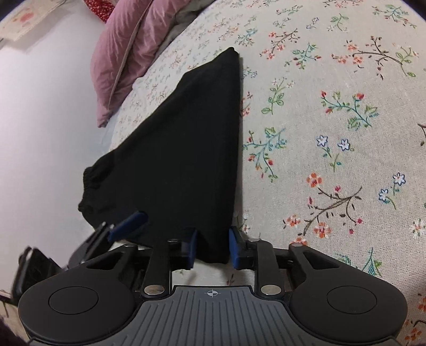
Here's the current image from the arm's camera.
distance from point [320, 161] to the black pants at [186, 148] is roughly 134mm
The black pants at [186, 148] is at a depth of 205mm.
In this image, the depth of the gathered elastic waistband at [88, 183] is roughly 372mm.
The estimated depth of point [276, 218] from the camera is 132mm.
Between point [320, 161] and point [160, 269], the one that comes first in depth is point [160, 269].
